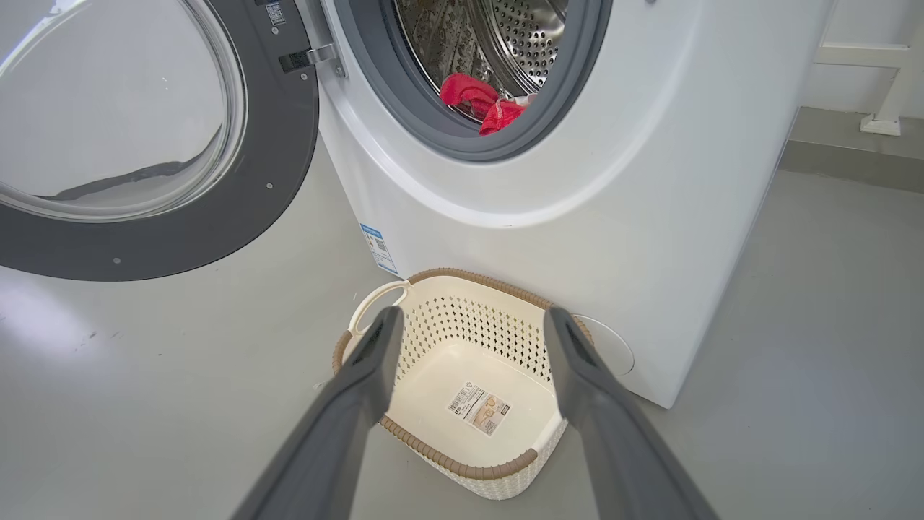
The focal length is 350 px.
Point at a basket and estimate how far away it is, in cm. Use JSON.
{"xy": [473, 416], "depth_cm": 47.5}
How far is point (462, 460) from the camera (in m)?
0.434
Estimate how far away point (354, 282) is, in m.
0.764
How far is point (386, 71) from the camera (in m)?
0.450
